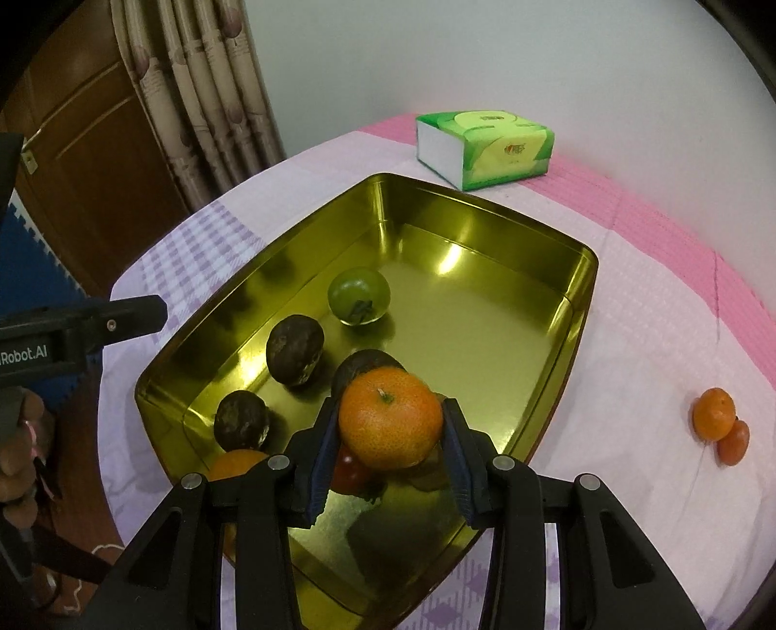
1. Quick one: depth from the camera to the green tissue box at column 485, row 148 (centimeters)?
23.5 centimeters
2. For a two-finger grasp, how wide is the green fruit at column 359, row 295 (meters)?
0.037 meters
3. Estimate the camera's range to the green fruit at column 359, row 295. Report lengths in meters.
0.165 meters
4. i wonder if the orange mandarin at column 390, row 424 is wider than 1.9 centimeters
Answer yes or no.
yes
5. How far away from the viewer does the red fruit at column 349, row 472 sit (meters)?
0.115 meters
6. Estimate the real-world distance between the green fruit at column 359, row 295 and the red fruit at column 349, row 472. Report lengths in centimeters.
9.3 centimeters
